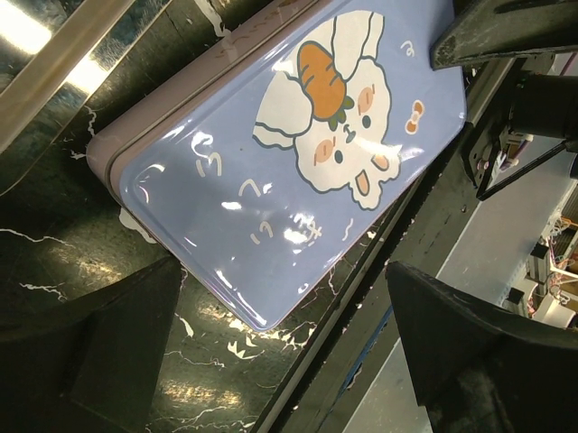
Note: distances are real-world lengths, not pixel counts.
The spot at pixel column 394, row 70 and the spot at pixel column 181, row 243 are thirteen centimetres apart.
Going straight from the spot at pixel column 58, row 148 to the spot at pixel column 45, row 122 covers two centimetres.
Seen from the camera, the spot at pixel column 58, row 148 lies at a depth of fourteen centimetres.
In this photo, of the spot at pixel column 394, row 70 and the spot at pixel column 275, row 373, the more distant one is the spot at pixel column 275, row 373.
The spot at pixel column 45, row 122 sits thirteen centimetres from the camera.
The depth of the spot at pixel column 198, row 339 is twenty-three centimetres.
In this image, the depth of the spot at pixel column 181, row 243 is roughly thirteen centimetres.
